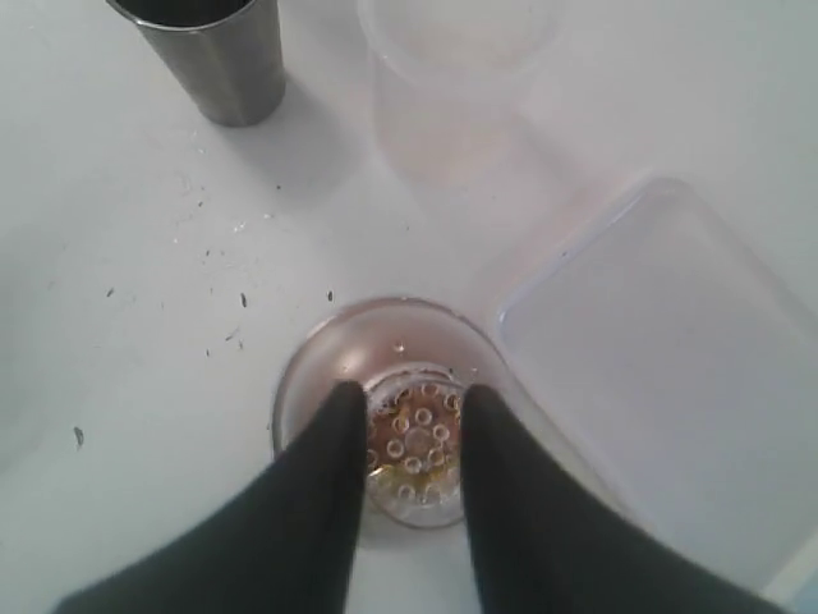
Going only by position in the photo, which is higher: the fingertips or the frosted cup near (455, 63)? The frosted cup near (455, 63) is higher in the photo.
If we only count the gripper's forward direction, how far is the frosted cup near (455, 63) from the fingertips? Around 22.5 cm forward.
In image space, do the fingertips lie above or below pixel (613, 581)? In the photo, the fingertips are above pixel (613, 581).
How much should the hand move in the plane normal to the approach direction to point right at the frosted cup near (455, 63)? To center the frosted cup near (455, 63) on the tool axis, the gripper moves 2.4 cm to the right and 6.4 cm up.
